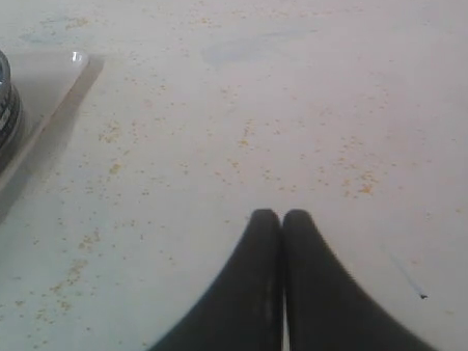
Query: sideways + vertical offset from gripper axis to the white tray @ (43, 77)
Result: Left 206 millimeters; down 59 millimeters
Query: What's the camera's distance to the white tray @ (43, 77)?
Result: 469 millimeters
